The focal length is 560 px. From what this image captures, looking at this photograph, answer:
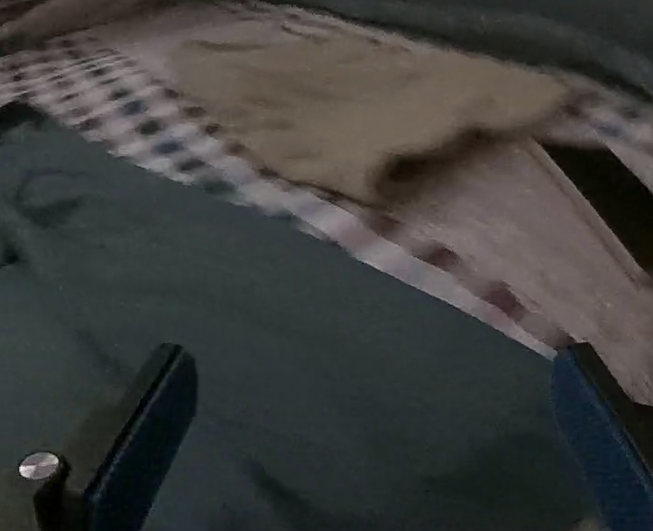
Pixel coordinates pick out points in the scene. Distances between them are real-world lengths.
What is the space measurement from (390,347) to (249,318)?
2.83 inches

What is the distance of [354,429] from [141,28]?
0.791m

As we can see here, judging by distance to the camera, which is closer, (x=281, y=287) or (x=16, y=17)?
(x=281, y=287)

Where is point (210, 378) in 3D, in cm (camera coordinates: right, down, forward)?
(-5.3, 5.2, 24.6)

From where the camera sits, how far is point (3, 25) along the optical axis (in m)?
0.683

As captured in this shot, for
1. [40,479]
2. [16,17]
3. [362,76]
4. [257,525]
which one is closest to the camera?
[40,479]

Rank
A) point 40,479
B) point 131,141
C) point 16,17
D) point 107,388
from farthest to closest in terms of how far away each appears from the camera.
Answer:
point 16,17 > point 131,141 > point 107,388 > point 40,479

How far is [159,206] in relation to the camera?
0.375 metres

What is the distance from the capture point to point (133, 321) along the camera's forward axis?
276 millimetres

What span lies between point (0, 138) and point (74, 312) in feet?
0.944

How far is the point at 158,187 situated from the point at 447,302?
0.236 m

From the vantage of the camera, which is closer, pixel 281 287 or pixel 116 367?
pixel 116 367

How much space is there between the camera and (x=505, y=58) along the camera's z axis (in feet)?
1.929

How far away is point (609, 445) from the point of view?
78 mm

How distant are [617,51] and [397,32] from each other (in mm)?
337

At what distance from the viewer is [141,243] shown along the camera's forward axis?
1.096 feet

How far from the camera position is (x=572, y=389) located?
3.70 inches

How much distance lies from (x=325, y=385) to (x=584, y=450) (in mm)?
162

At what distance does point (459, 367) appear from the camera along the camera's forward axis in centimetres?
24.5

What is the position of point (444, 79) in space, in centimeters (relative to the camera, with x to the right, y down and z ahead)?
(11.7, -18.4, 52.5)

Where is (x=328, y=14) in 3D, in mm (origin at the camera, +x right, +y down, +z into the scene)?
(-1, -394, 816)

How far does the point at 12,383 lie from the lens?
9.36 inches

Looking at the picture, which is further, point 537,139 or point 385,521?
point 537,139
